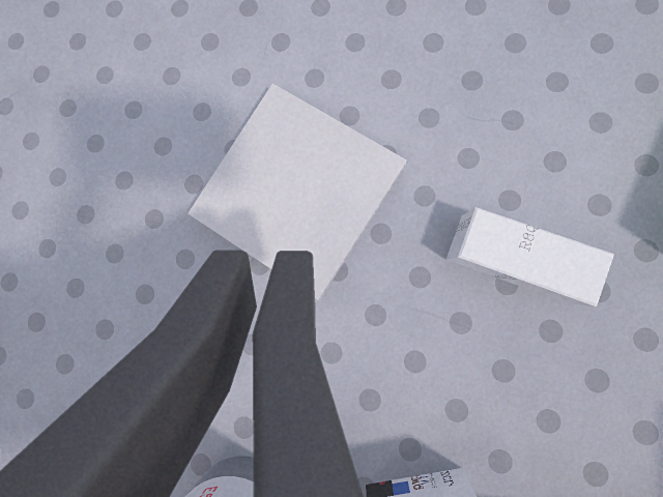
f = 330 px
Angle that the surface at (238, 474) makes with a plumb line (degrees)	1
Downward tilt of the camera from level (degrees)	83
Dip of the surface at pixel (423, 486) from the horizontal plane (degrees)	90
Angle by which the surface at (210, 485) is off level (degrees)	89
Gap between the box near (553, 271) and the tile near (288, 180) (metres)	0.033
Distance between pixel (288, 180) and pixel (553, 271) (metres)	0.111
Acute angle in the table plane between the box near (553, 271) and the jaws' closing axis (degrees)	21
